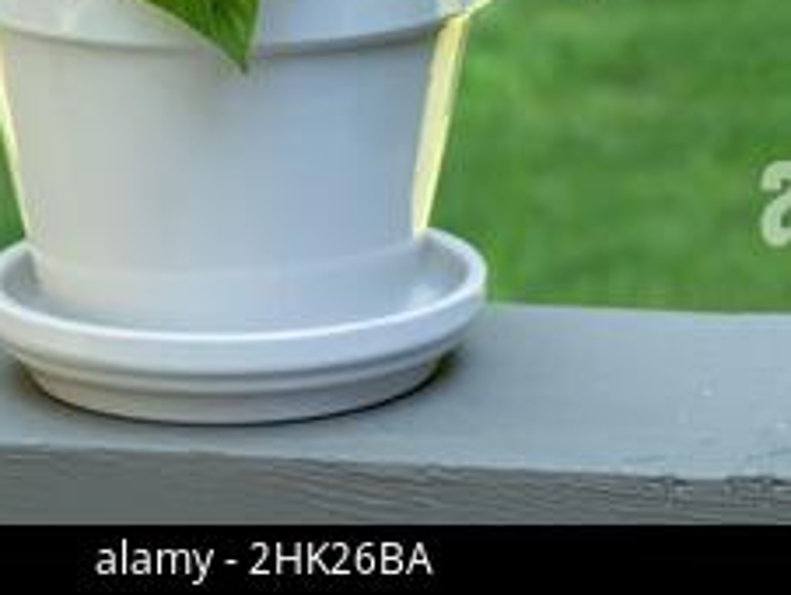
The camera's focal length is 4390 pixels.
Q: Please report the distance between the lens and the white ceramic pot.
[A] 131 centimetres [B] 266 centimetres
A: [A]
